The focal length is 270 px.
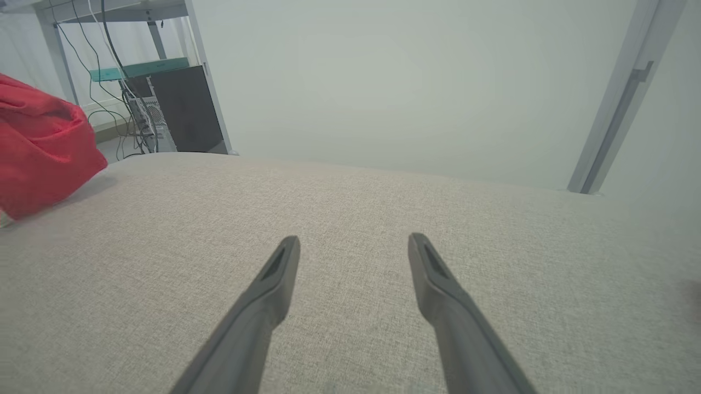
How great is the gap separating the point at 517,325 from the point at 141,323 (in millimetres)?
260

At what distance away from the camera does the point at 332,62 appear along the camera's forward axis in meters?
0.648

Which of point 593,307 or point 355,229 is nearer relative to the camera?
point 593,307

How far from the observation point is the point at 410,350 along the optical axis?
6.43 inches

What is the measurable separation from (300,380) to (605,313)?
207 mm

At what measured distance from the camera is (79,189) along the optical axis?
0.398 m

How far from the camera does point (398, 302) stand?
19.2 cm

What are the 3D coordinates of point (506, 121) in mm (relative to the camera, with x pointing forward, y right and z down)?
(580, 342, -214)

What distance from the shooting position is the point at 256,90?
767mm

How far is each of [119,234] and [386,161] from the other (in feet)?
1.950

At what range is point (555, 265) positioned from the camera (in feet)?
0.709

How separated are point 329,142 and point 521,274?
0.646 m

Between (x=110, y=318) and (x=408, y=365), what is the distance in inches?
8.54

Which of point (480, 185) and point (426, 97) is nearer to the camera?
point (480, 185)

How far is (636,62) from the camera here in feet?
1.475

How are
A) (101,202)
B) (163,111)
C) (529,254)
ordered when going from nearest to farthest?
(529,254) → (101,202) → (163,111)

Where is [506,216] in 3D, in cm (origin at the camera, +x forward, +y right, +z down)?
(28.1, 16.5, -0.4)

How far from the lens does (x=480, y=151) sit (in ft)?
2.075

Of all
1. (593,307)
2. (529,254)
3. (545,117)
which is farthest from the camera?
(545,117)

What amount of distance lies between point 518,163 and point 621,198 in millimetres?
228

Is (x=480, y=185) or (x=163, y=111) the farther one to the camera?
(x=163, y=111)

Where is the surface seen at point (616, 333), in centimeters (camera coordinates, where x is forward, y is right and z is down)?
(16.5, 17.1, 7.2)

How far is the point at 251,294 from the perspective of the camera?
78 millimetres
